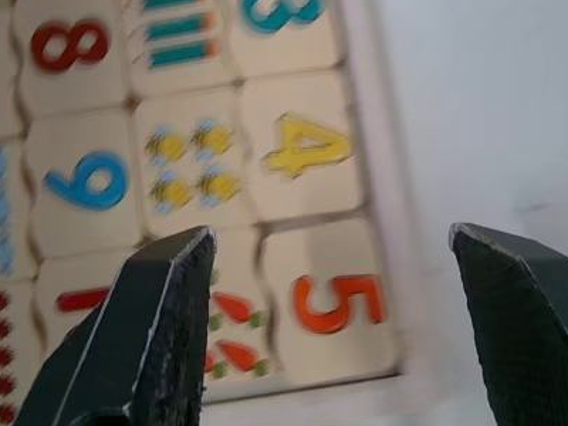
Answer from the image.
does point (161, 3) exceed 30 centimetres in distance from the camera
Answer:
no
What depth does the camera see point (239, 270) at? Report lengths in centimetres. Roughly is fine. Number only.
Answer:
14
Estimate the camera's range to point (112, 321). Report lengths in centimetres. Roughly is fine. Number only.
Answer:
7
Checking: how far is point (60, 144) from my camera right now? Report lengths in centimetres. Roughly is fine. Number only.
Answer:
14
